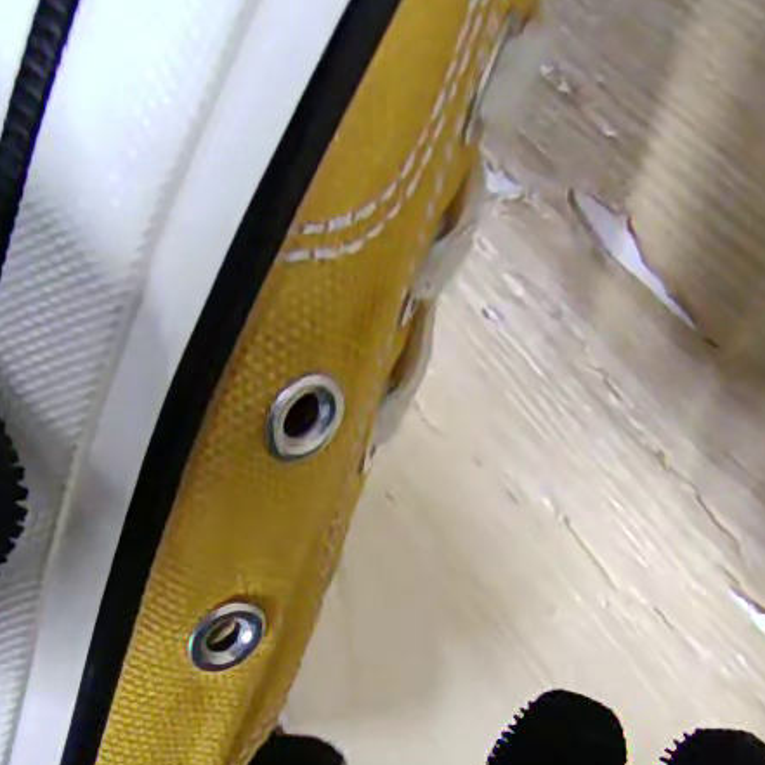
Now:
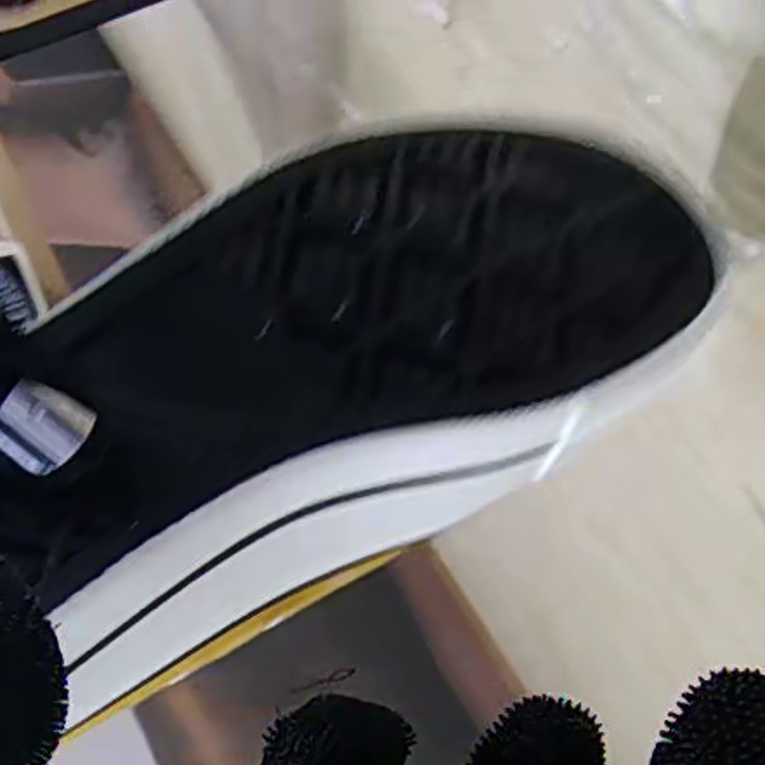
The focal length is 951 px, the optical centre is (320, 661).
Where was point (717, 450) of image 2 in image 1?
out of view
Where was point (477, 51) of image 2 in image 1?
hidden
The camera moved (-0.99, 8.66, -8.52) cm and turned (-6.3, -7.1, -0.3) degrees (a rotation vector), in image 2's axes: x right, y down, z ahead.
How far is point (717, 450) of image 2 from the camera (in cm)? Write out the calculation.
Same point in image 1: out of view, so can't triangulate
Estimated depth ≈ 28.3 cm
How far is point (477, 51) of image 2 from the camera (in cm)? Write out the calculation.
Same point in image 1: hidden, so can't triangulate
Estimated depth ≈ 30.9 cm
